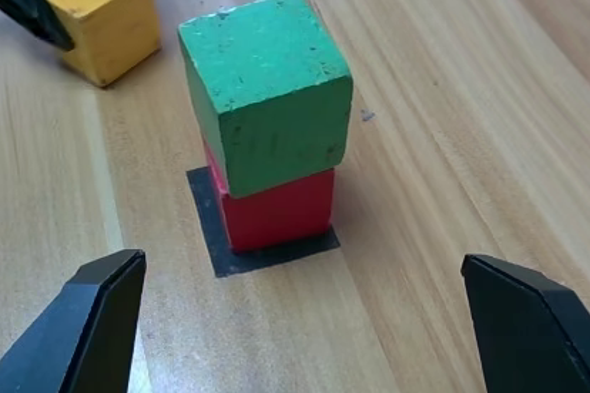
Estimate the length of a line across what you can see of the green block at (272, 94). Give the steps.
True size ≈ 5.4 cm
Endpoints: (244, 5), (299, 176)
Apparent size = √((299 - 244)² + (176 - 5)²) = 180 px
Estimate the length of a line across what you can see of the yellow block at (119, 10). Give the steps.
True size ≈ 4.1 cm
Endpoints: (66, 27), (153, 0)
Apparent size = √((153 - 66)² + (27 - 0)²) = 91 px
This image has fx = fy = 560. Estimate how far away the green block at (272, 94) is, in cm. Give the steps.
Depth = focal length × true size / apparent size = 560 × 5.4 / 180 = 16.8 cm
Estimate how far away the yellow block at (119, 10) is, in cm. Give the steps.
Depth = focal length × true size / apparent size = 560 × 4.1 / 91 = 25.2 cm
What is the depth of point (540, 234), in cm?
21.3
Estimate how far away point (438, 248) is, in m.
0.212
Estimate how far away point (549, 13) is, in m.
0.276
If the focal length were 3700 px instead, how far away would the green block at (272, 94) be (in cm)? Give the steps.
Depth = focal length × true size / apparent size = 3700 × 5.4 / 180 = 111.0 cm
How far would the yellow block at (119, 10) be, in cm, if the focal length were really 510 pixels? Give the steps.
Depth = focal length × true size / apparent size = 510 × 4.1 / 91 = 23.0 cm
